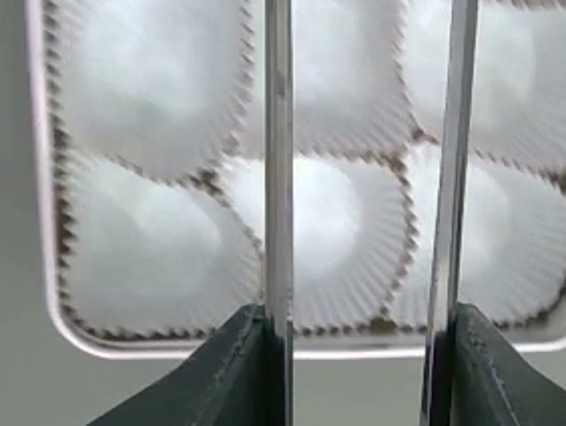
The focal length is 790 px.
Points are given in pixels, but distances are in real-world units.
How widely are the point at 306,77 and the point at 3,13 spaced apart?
10.6 cm

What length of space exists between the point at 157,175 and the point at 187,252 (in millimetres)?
30

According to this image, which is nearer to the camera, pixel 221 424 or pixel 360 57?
pixel 221 424

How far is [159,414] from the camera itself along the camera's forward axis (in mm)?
94

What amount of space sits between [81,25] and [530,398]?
196mm

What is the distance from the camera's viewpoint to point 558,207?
0.272m

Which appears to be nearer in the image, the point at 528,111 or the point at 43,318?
the point at 528,111

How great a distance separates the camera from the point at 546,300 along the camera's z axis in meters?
0.277

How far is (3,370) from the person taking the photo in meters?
0.309

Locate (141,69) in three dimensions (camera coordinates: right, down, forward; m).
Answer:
(-0.046, -0.047, 0.262)

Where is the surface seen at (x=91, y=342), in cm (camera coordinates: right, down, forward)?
(-6.0, 4.1, 25.4)

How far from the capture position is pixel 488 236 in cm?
28.0

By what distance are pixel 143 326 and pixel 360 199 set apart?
0.085 metres

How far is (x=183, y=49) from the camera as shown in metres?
0.261

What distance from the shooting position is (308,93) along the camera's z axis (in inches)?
10.55

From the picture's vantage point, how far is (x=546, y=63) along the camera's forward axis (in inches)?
10.48

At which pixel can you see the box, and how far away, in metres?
(504, 73), 0.270 metres

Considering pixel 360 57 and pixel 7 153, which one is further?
pixel 7 153
